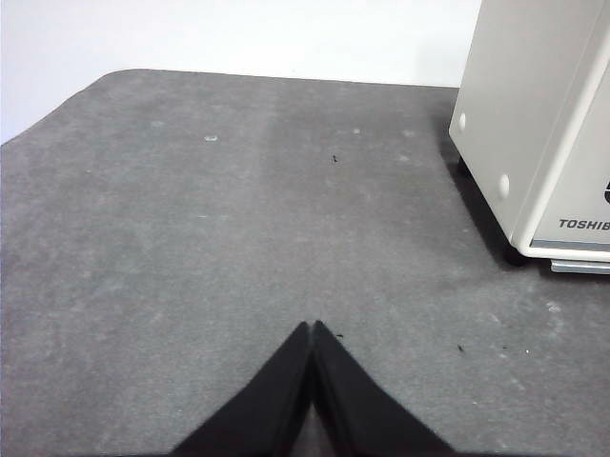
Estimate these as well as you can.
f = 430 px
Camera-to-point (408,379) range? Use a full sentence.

From the viewpoint of this photo, point (408,379) is 24.8 cm away.

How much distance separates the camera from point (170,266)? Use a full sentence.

The distance from the camera to point (170,266) comes out to 31.6 cm.

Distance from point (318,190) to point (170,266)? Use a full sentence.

Going straight from point (170,266) to point (318,190) covers 16.2 cm.

